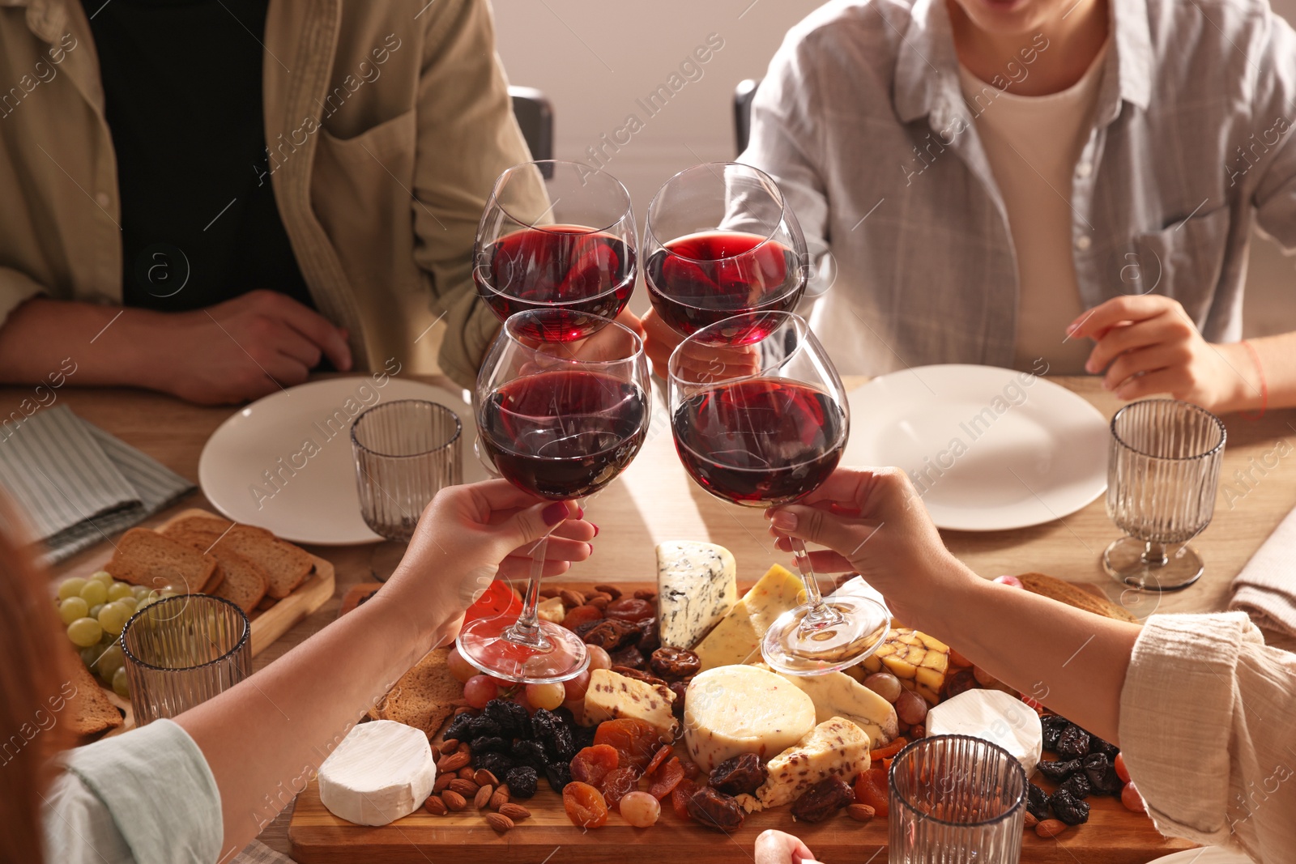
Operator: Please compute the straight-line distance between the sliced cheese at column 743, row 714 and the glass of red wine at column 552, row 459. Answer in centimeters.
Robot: about 23.5 cm
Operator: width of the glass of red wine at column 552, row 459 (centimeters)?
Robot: about 8.3 cm
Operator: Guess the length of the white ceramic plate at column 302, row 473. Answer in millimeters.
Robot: about 227 mm
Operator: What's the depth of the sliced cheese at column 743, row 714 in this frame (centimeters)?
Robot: about 114.7 cm
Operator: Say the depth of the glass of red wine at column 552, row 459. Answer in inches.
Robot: about 40.7 in
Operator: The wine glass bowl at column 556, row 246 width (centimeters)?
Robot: about 10.6 cm
